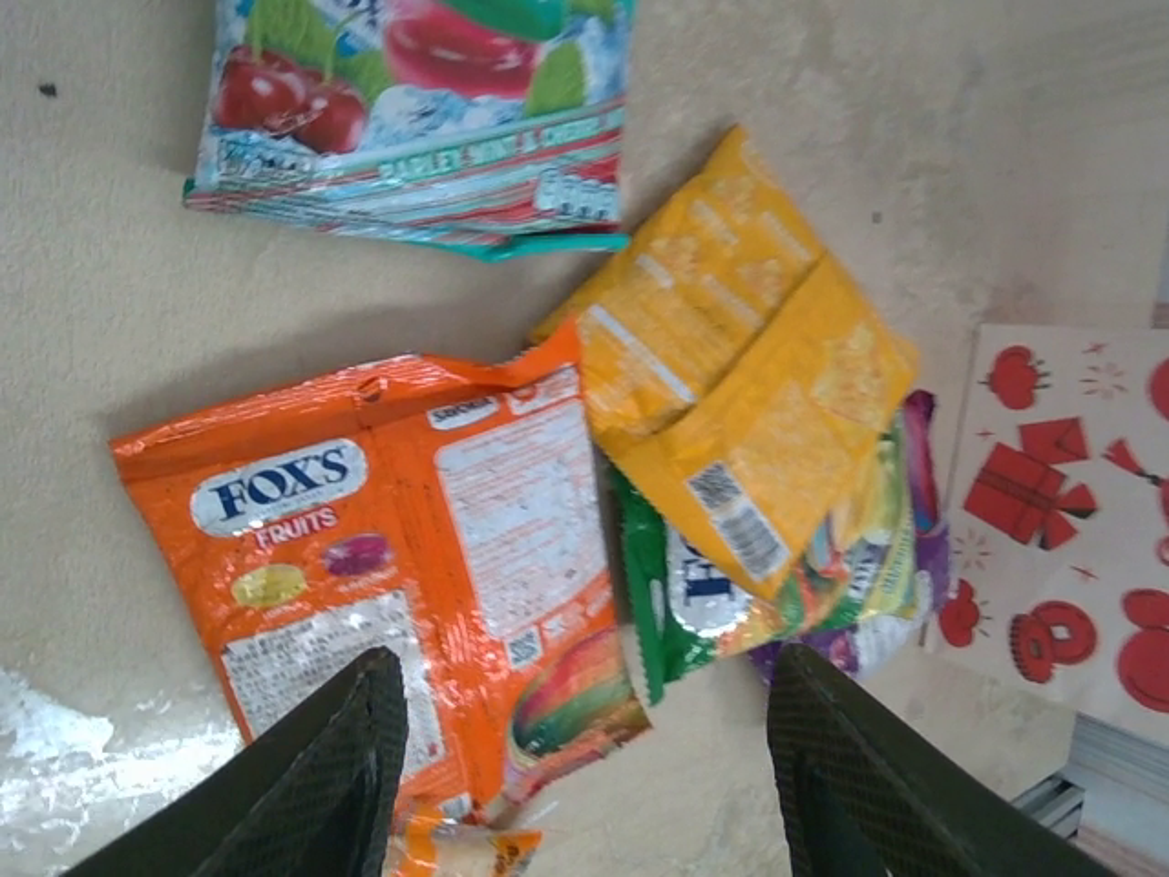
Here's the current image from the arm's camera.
- Is the breadth of the yellow packet located at (749, 384) smaller than 30cm? Write 1 for yes and 0 for no.
- 1
- Estimate the true distance between the yellow packet located at (749, 384) and the green-and-red packet located at (421, 92). Round it.
- Around 14cm.
- How far off is the green packet located at (685, 603) from whoever took this picture? Round it.
- Around 28cm.
- Which one is more in the foreground, the yellow packet located at (749, 384) or the green-and-red packet located at (421, 92)?
- The green-and-red packet.
